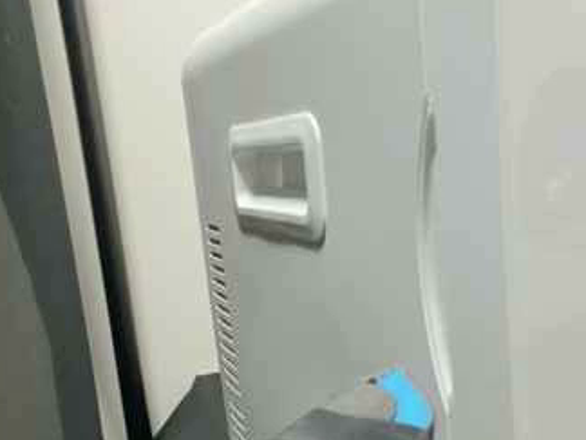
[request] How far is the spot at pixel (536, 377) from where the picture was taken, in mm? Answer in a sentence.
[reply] The spot at pixel (536, 377) has a depth from the camera of 229 millimeters.
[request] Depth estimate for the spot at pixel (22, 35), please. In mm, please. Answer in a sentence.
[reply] The camera sees the spot at pixel (22, 35) at a depth of 1679 millimeters.
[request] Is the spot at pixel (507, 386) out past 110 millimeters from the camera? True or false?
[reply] true
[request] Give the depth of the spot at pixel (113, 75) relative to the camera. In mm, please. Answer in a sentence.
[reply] The spot at pixel (113, 75) is at a depth of 1712 millimeters.
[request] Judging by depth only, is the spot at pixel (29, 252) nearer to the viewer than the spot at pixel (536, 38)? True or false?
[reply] false
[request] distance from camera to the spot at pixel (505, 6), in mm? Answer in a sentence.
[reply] The range from the camera to the spot at pixel (505, 6) is 231 millimeters.
